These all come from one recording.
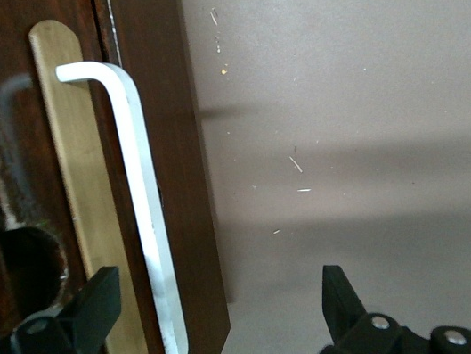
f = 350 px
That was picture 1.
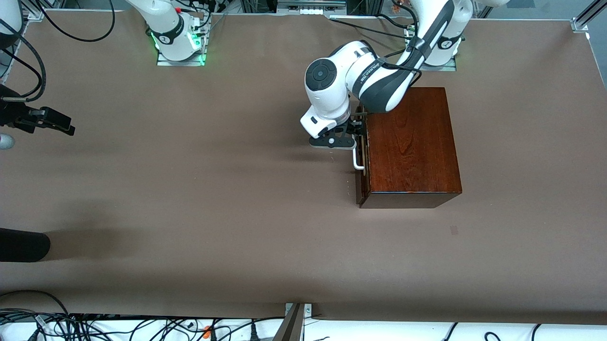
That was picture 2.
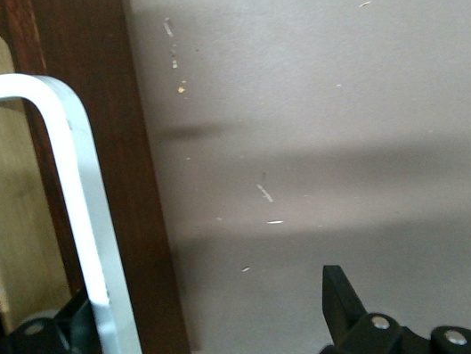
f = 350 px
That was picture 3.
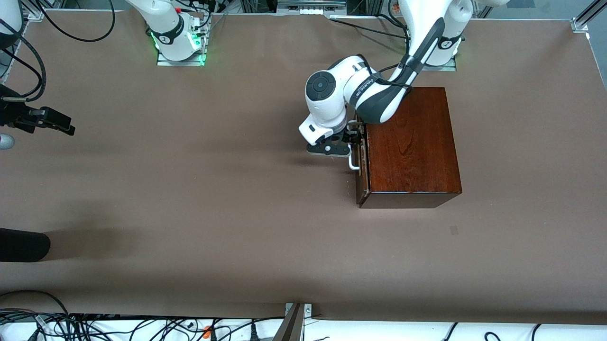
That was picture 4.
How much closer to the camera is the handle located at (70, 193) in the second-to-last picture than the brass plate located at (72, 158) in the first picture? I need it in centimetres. 3.9 centimetres
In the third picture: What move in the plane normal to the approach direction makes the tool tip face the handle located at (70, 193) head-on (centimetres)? 4.9 centimetres to the left, then 4.9 centimetres up
